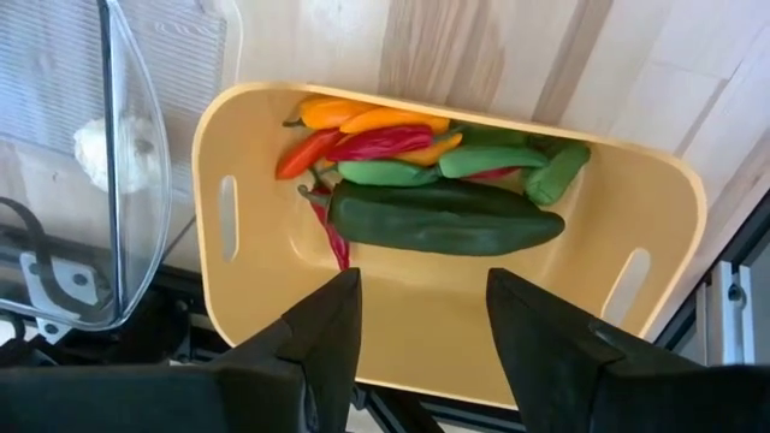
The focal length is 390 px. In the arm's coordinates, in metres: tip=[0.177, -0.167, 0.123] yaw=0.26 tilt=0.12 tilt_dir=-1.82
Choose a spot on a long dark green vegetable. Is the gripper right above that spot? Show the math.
Long dark green vegetable: pixel (445, 223)
Going straight down, the gripper lands at: (420, 166)
Error right in the image ≈ 0.014 m
Error up in the image ≈ -0.029 m
Image right, in the arm's axes = (cos(yaw), sin(yaw)) = (cos(0.26), sin(0.26)) = (0.966, 0.257)
Image up, in the arm's axes = (-sin(yaw), cos(yaw)) = (-0.257, 0.966)
Move = error right × image right + error up × image up = 0.014 × (0.966, 0.257) + (-0.029) × (-0.257, 0.966) = (0.021, -0.024) m
Target = tip + move = (0.177, -0.167) + (0.021, -0.024) = (0.198, -0.191) m
Distance to move = √(0.021² + (-0.024)²) = 0.032 m
Lined up (within 0.02 m)? 0.032 ≥ 0.02, so no
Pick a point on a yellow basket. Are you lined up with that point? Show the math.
Yellow basket: pixel (626, 217)
Going straight down, the gripper lands at: (420, 166)
Error right in the image ≈ 0.100 m
Error up in the image ≈ -0.016 m
Image right, in the arm's axes = (cos(yaw), sin(yaw)) = (cos(0.26), sin(0.26)) = (0.966, 0.257)
Image up, in the arm's axes = (-sin(yaw), cos(yaw)) = (-0.257, 0.966)
Move = error right × image right + error up × image up = 0.100 × (0.966, 0.257) + (-0.016) × (-0.257, 0.966) = (0.101, 0.010) m
Target = tip + move = (0.177, -0.167) + (0.101, 0.010) = (0.278, -0.157) m
Distance to move = √(0.101² + 0.010²) = 0.101 m
Lined up (within 0.02 m)? 0.101 ≥ 0.02, so no
